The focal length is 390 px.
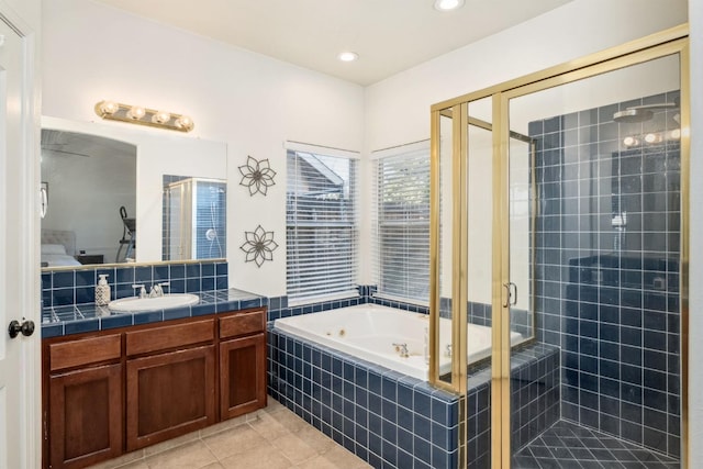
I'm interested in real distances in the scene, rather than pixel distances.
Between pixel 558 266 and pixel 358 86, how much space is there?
278cm

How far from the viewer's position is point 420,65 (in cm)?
348

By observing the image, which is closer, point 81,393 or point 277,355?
point 81,393

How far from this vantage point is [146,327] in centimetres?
235

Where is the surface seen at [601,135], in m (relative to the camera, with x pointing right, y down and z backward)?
(1.23, -0.49, -1.93)

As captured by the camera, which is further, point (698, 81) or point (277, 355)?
point (277, 355)

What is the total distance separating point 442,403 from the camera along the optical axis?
1923 millimetres

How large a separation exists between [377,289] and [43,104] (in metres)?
2.99

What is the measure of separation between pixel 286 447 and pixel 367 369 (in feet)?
2.45

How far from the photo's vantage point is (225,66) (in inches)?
124

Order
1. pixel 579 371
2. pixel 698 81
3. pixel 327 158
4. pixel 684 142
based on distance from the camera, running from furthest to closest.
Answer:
pixel 327 158 > pixel 579 371 > pixel 684 142 > pixel 698 81

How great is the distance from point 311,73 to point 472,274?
2550 millimetres

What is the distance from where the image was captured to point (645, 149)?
167 cm

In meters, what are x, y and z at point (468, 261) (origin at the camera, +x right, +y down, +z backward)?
(0.62, 0.15, -2.09)

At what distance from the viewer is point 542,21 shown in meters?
2.67

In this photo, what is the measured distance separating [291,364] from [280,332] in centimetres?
27

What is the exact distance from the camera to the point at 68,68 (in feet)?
8.18

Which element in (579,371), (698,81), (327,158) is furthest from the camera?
(327,158)

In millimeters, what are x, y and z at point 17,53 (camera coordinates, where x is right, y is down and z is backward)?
(-1259, -682, -1476)

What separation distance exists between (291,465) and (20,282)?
1661 mm

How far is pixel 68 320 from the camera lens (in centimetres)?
214

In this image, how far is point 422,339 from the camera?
10.8 feet

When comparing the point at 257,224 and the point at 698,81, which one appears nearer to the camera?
the point at 698,81
